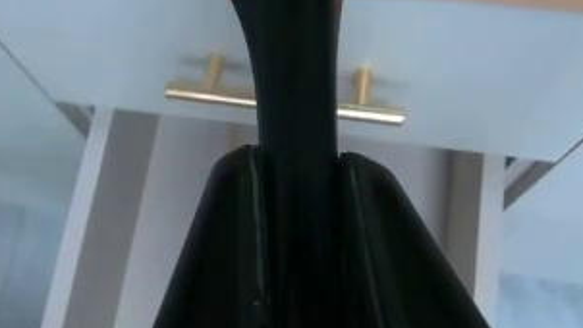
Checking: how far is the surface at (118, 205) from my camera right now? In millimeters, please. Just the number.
598
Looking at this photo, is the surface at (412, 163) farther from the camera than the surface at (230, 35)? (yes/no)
Yes.
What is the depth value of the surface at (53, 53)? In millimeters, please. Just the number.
415
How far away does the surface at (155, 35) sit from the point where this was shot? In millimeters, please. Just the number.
380
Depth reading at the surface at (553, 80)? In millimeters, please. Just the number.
391
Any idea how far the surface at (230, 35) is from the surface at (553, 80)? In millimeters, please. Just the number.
195
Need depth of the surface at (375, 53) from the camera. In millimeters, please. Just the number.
376
